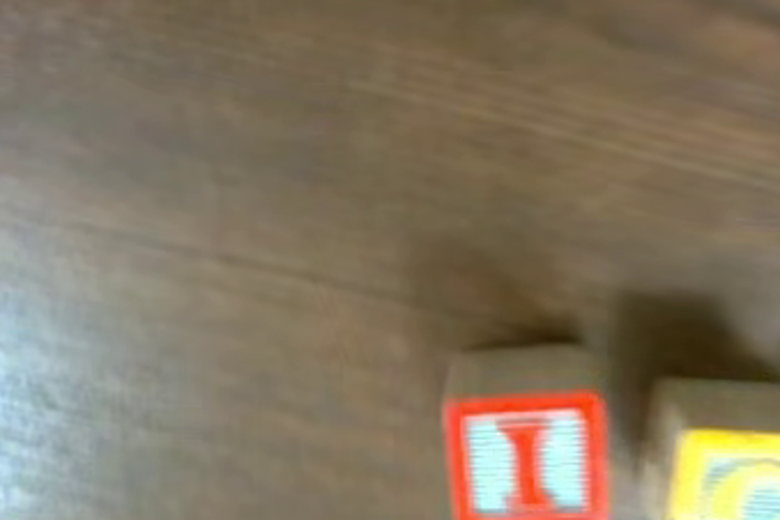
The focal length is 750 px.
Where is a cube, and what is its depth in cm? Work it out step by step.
Pixel: (523, 392)
Edges: (450, 446), (606, 436)
Size in the image = √((606 - 450)² + (446 - 436)²) = 156 px
Actual size ≈ 3.0 cm
Distance = focal length · actual size / size in the image = 750 · 3.0 / 156 = 14.4 cm
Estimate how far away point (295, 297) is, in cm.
17.2
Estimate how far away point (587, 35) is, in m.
0.152
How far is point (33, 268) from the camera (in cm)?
17.4
